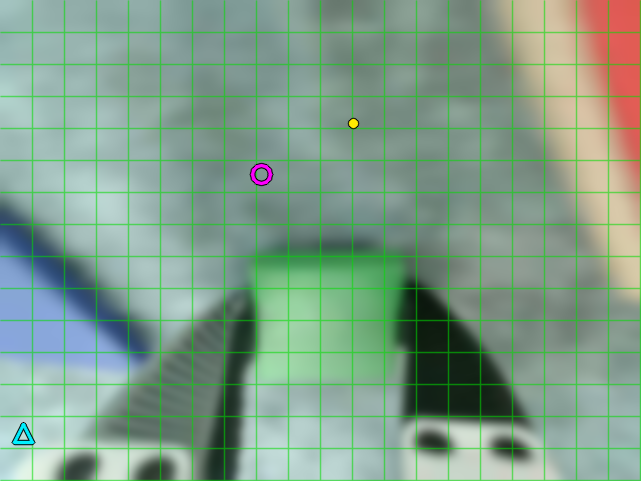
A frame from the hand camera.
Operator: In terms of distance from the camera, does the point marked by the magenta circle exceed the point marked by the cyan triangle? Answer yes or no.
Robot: no
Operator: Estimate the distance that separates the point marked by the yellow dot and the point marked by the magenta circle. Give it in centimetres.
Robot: 2.3 centimetres
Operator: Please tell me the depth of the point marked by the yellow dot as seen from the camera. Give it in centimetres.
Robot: 9.6 centimetres
